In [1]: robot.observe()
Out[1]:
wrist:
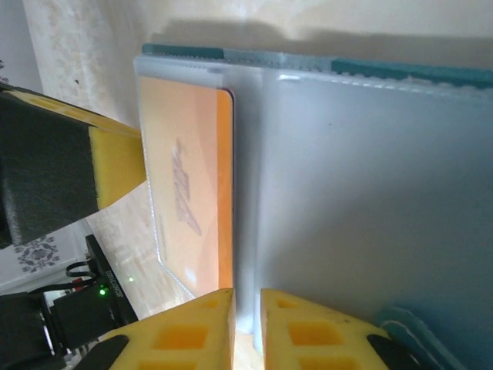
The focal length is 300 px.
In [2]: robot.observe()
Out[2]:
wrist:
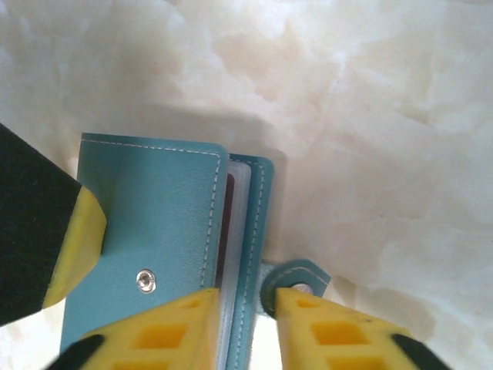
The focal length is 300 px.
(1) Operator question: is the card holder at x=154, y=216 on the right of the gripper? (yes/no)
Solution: No
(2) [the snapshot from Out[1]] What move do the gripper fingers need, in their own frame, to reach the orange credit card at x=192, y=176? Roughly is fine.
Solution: Left: 2 cm, up: 3 cm and forward: 2 cm
